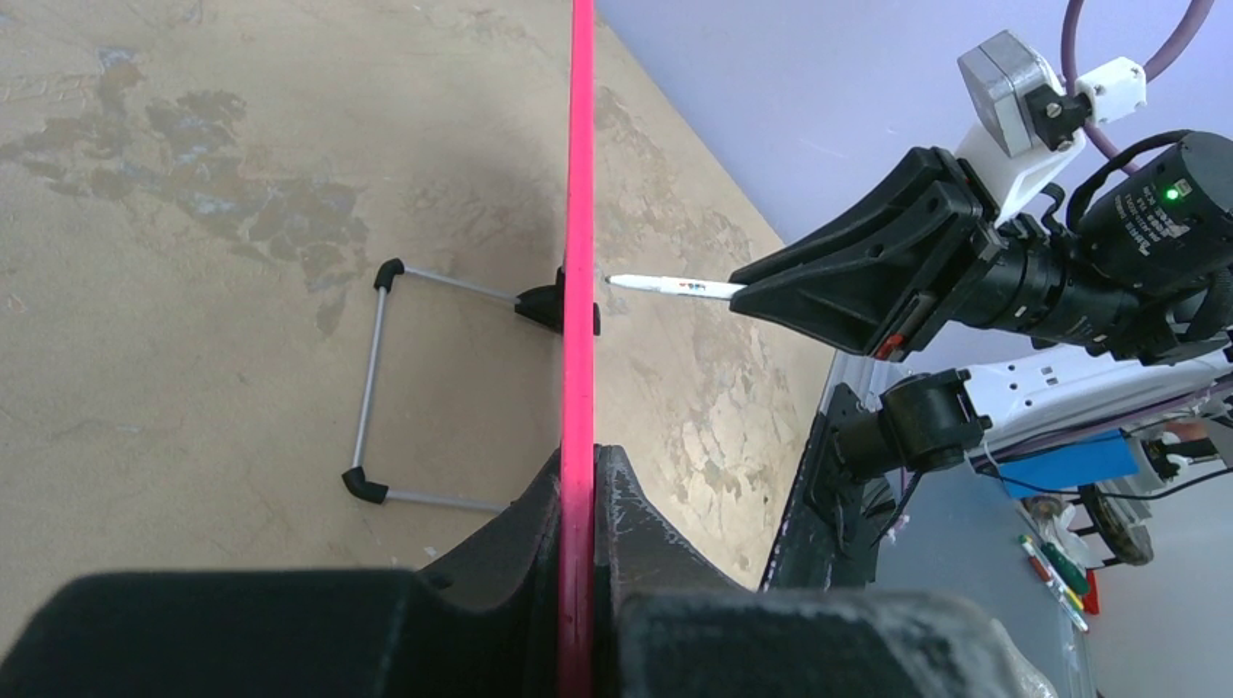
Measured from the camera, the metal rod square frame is 13.1 inches away.
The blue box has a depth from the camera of 31.0 inches.
